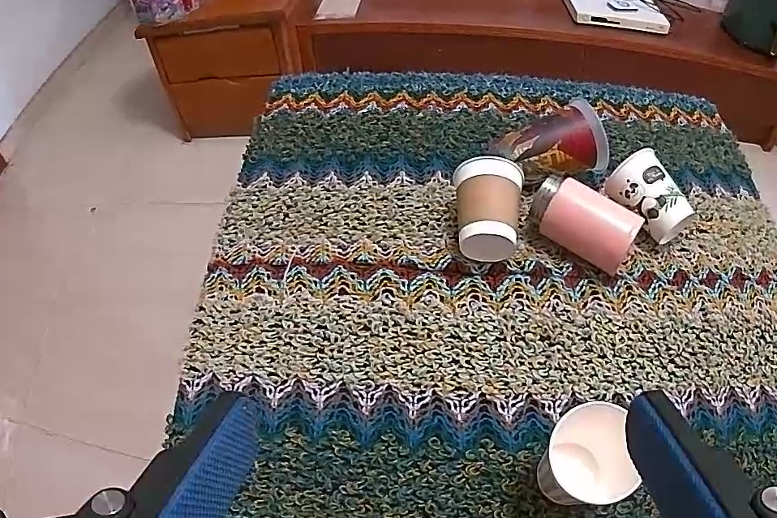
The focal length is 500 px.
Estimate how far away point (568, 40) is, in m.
1.331
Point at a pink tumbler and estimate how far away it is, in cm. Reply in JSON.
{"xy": [586, 224], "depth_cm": 45.2}
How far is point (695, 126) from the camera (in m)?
0.625
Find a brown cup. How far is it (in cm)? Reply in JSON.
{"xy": [487, 217], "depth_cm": 44.7}
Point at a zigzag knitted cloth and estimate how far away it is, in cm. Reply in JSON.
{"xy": [420, 336], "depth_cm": 44.2}
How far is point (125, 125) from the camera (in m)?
1.613
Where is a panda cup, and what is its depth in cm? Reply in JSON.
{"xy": [651, 193], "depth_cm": 47.2}
